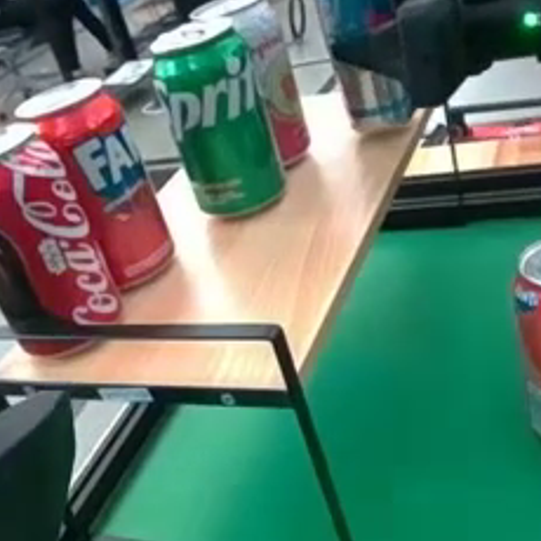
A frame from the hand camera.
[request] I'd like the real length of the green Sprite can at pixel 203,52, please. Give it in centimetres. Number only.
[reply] 12.4
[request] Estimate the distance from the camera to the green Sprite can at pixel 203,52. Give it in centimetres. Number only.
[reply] 46.2
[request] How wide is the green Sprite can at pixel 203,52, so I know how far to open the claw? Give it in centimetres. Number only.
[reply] 6.1
